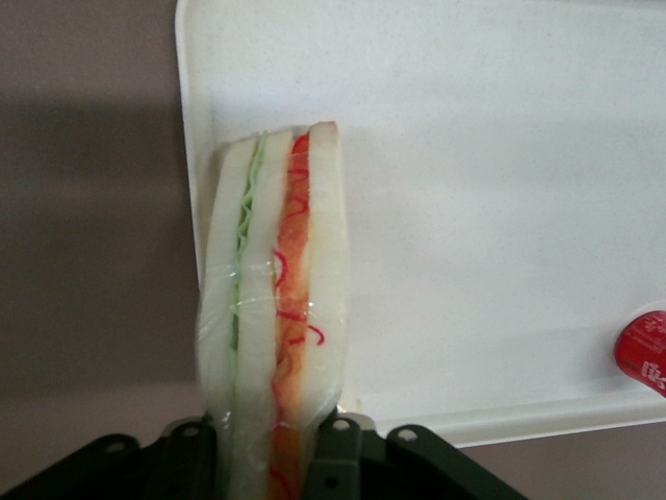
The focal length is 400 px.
the sandwich near <276, 314> distance to camera: 4.6in
nearer the camera, pixel <637, 416> or pixel <213, 449>: pixel <213, 449>
distant one of pixel <547, 96>, pixel <276, 418>: pixel <547, 96>
